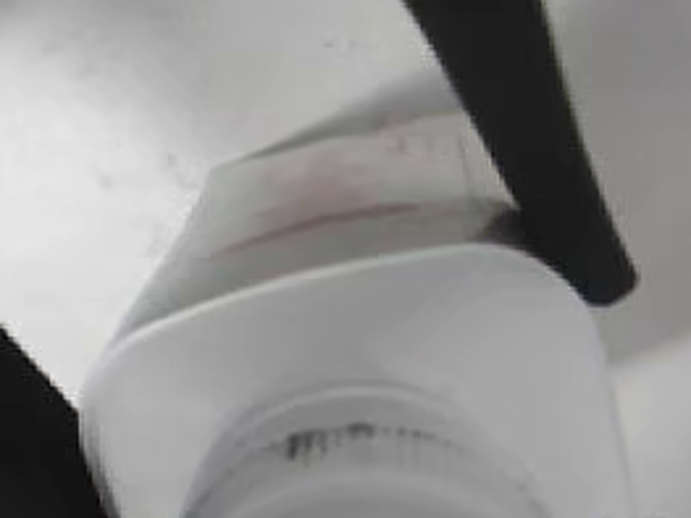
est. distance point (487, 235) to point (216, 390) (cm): 3.0
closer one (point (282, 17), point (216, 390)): point (216, 390)
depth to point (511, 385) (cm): 12.4
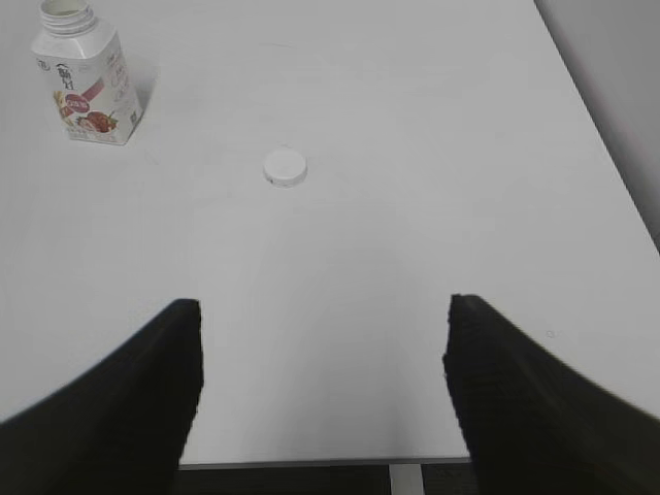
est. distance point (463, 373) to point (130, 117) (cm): 43.5
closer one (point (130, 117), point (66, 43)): point (66, 43)
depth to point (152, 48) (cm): 55.1
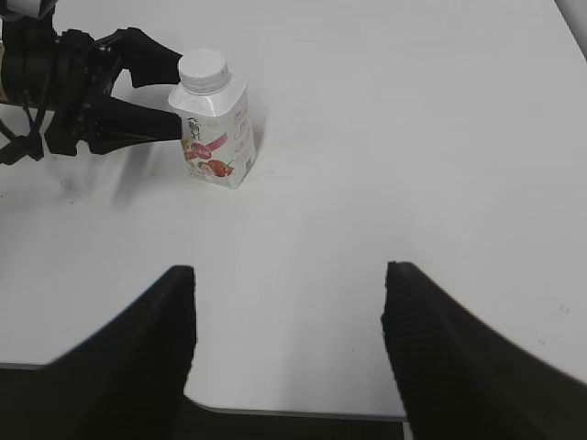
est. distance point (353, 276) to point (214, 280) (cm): 11.6
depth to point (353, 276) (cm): 37.4
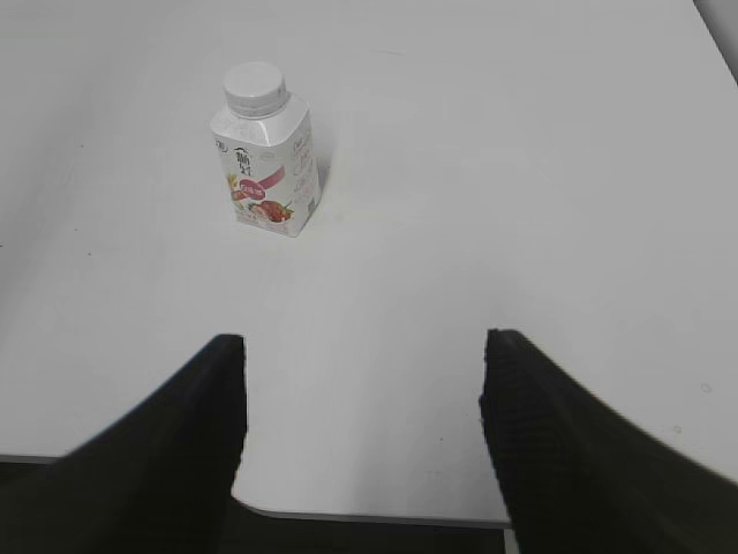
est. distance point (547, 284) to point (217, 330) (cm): 23.3
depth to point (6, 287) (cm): 41.4
